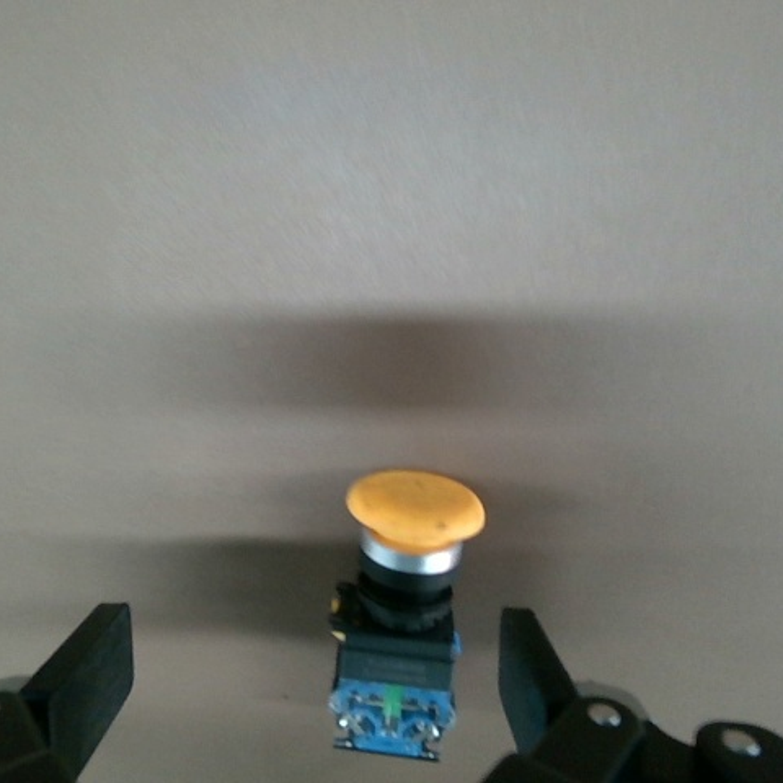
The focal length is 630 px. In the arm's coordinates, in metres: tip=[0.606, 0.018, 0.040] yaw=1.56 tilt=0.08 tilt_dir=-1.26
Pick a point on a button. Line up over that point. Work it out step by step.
Button: at (403, 627)
Going straight down, the gripper lands at: (338, 559)
Offset right in the image ≈ 0.021 m
Offset up in the image ≈ -0.010 m
Image right, in the arm's axes = (cos(yaw), sin(yaw)) = (cos(1.56), sin(1.56)) = (0.011, 1.000)
Image up, in the arm's axes = (-sin(yaw), cos(yaw)) = (-1.000, 0.011)
Move = offset right × image right + offset up × image up = 0.021 × (0.011, 1.000) + (-0.010) × (-1.000, 0.011) = (0.010, 0.021) m
Goal = tip + move = (0.606, 0.018) + (0.010, 0.021) = (0.616, 0.039) m
Distance to move = √(0.010² + 0.021²) = 0.023 m
Lined up already (within 0.02 m)? 0.023 ≥ 0.02, so no
